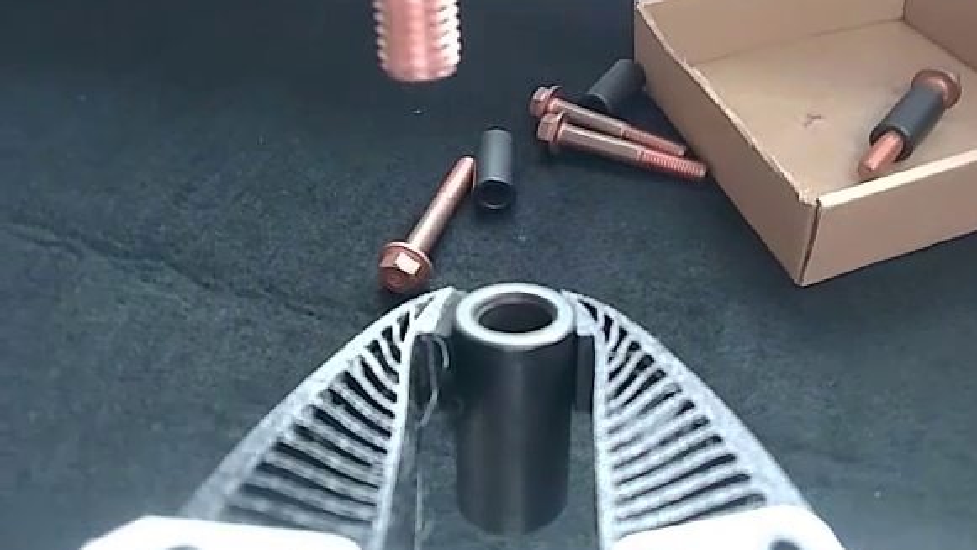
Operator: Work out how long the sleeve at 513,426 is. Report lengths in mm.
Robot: approximately 42 mm
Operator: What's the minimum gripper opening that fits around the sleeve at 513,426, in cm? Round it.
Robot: approximately 2 cm
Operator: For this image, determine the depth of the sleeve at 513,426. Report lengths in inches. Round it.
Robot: approximately 5 in
